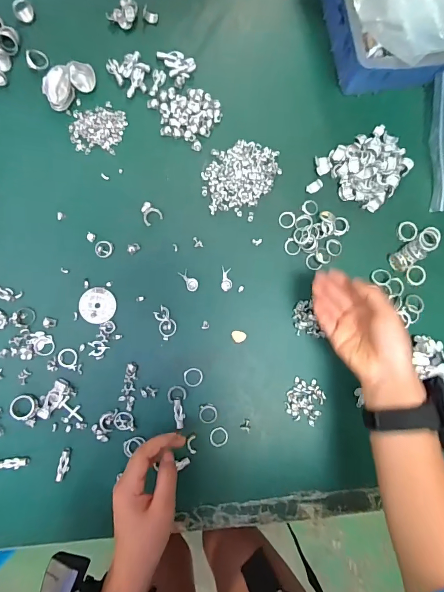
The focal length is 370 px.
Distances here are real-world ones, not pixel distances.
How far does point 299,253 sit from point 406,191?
0.164 metres

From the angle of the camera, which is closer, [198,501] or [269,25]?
[198,501]

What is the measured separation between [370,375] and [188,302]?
21.9 centimetres

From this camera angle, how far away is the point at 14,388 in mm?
424

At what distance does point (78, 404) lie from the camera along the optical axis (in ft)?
1.413

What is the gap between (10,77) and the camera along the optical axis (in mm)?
457

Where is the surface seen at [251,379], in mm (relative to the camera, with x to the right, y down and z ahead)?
(36, 103, 451)

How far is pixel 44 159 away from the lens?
45.6cm

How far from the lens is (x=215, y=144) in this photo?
468 millimetres

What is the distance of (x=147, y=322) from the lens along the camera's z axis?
0.445 m

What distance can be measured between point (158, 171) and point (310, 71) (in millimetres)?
248

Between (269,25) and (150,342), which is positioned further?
(269,25)

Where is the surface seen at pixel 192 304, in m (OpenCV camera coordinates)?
(-0.036, 0.010, 0.450)

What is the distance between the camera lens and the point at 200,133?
46.7 cm

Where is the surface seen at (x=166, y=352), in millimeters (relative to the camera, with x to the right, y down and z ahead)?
(-67, 68, 444)

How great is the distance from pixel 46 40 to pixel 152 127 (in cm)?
17.4

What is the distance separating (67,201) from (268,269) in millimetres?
263

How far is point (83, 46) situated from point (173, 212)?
24.2 centimetres

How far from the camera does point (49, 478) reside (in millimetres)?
417

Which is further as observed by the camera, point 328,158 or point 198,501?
point 328,158

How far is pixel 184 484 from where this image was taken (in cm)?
43.1
